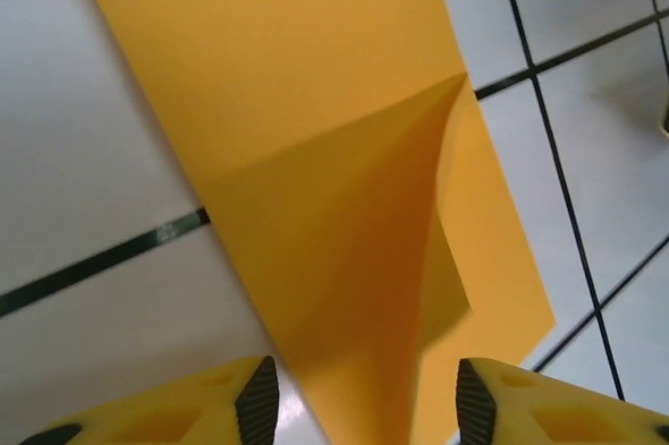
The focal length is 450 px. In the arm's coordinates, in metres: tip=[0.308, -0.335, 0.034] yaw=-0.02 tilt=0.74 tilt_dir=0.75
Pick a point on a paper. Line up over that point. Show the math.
Paper: pixel (298, 69)
Spot straight below the gripper: (311, 349)
Error right in the picture: about -0.005 m
Error up in the picture: about 0.072 m
Picture right, in the arm's axes = (cos(yaw), sin(yaw)) = (cos(-0.02), sin(-0.02)) = (1.000, -0.020)
Picture up, in the arm's axes = (-sin(yaw), cos(yaw)) = (0.020, 1.000)
Move = error right * picture right + error up * picture up = -0.005 * (1.000, -0.020) + 0.072 * (0.020, 1.000) = (-0.004, 0.072) m
Goal = tip + move = (0.308, -0.335) + (-0.004, 0.072) = (0.304, -0.263) m
Distance to move = sqrt((-0.004)^2 + 0.072^2) = 0.072 m
Lined up before moving (within 0.02 m)? 0.072 >= 0.02, so no
